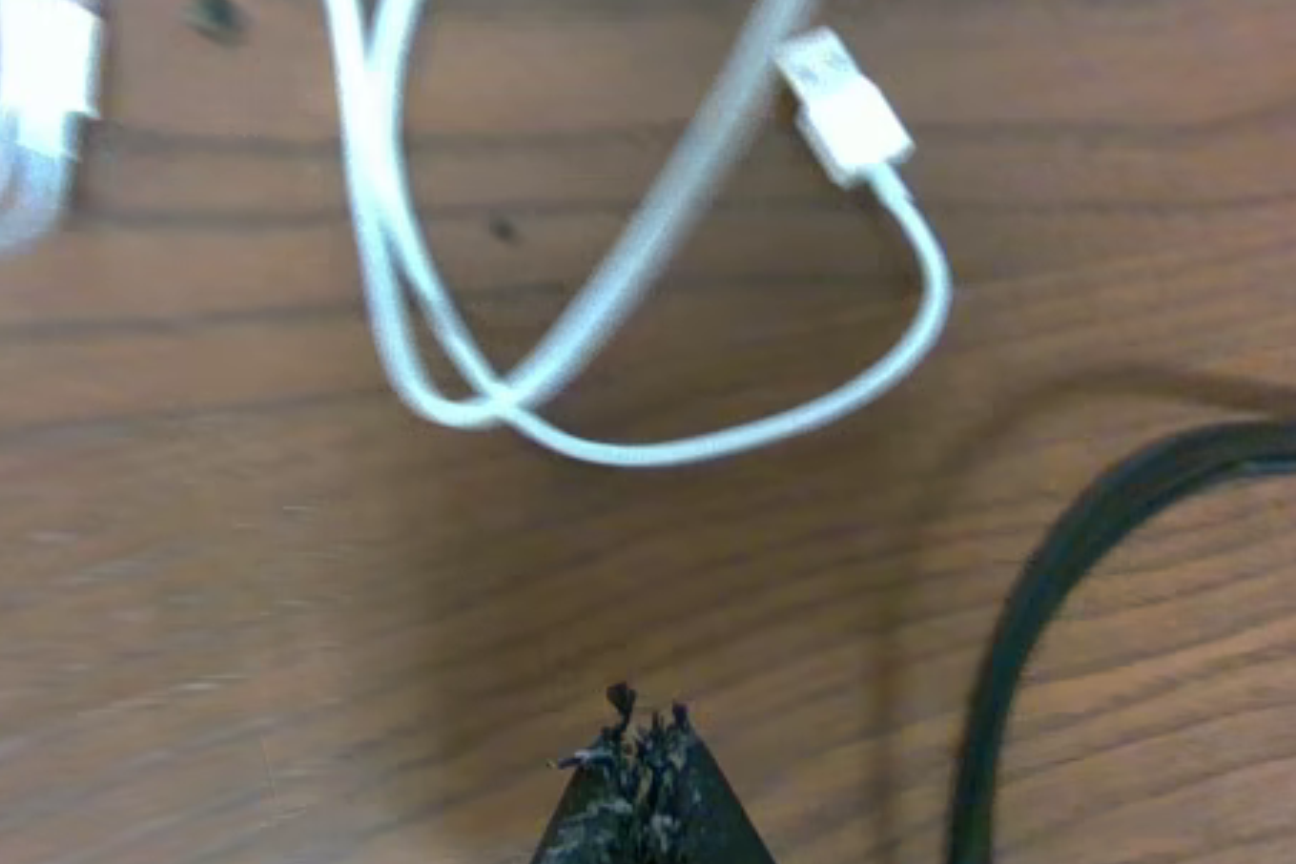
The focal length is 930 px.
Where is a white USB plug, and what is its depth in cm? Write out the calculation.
Position in the image: (851, 127)
Opposite edges: (801, 127), (871, 83)
Apparent size = √((871 − 801)² + (127 − 83)²) = 83 px
True size ≈ 1.5 cm
Distance = focal length × true size ÷ apparent size = 930 × 1.5 ÷ 83 = 16.8 cm
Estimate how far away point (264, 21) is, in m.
0.162
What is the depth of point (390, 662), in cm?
14.4
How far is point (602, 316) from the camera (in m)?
0.157
